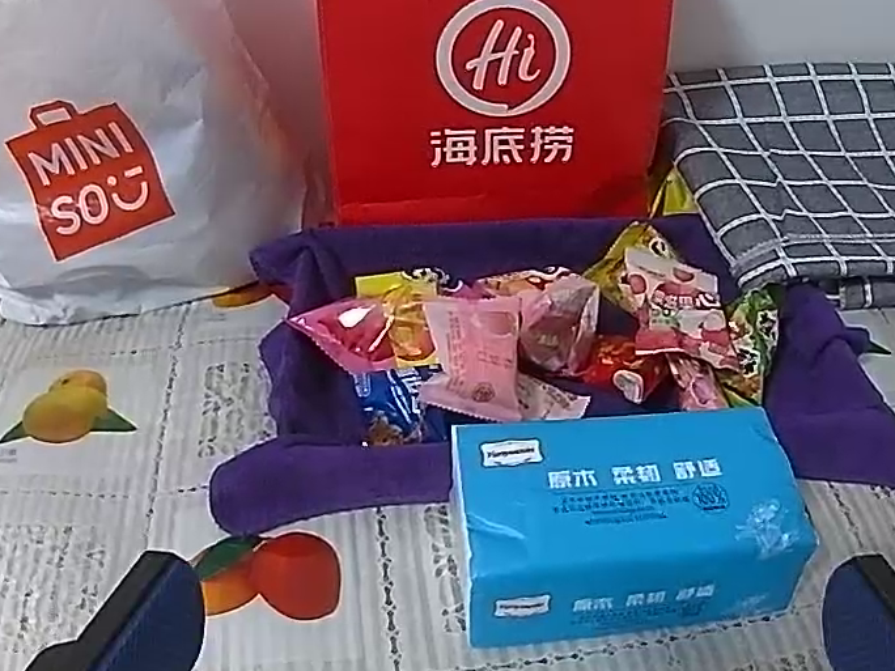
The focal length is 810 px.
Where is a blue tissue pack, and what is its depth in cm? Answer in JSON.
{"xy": [618, 525], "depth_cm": 32.3}
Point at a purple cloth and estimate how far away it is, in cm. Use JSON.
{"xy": [836, 430], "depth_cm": 40.4}
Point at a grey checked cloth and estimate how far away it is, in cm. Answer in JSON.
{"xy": [879, 182], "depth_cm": 58.8}
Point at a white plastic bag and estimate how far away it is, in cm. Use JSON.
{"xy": [66, 81], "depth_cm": 38.6}
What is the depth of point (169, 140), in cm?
43.5
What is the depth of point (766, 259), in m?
0.502
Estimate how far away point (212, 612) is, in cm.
34.1
